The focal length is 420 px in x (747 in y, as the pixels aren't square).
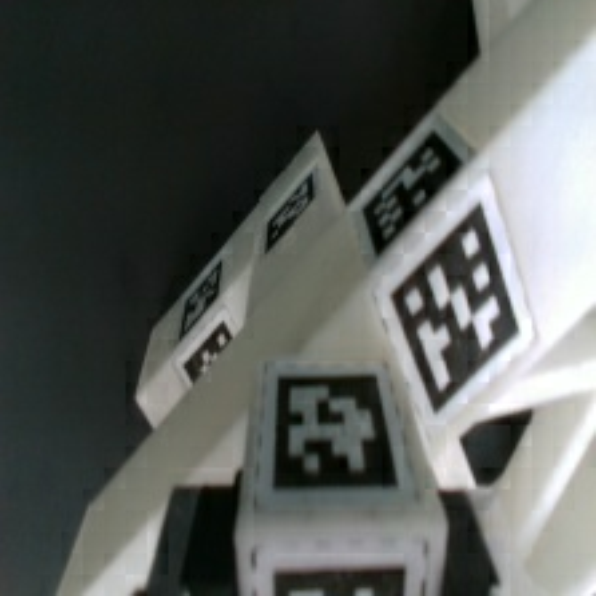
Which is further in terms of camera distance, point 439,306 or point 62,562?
point 62,562

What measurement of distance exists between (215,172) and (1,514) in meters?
0.153

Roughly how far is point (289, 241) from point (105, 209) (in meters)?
0.096

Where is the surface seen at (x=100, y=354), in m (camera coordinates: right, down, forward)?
(-0.091, 0.015, 0.197)

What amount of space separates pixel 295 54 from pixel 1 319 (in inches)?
5.80

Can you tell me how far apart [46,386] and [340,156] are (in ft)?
0.489

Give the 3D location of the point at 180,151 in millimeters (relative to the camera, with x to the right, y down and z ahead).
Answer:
(-49, -34, 176)

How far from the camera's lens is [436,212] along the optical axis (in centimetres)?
9.0

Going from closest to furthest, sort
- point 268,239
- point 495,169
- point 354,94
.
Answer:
1. point 495,169
2. point 268,239
3. point 354,94

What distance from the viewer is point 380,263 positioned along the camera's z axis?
0.093 meters

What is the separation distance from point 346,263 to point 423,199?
0.064 feet

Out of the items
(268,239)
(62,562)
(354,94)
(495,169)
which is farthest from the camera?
(62,562)

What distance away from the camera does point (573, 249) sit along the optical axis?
0.300ft

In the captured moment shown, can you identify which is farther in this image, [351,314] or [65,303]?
[65,303]

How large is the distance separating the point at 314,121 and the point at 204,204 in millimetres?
51

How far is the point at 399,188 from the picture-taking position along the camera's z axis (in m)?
0.102

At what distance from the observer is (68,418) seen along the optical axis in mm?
204

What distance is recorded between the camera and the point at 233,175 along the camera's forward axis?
0.179m

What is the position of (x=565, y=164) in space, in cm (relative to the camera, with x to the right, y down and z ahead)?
(5.6, -1.6, 8.7)

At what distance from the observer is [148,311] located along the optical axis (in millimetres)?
192

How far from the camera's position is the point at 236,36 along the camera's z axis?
166mm

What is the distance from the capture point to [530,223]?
90mm

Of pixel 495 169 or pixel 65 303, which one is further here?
pixel 65 303
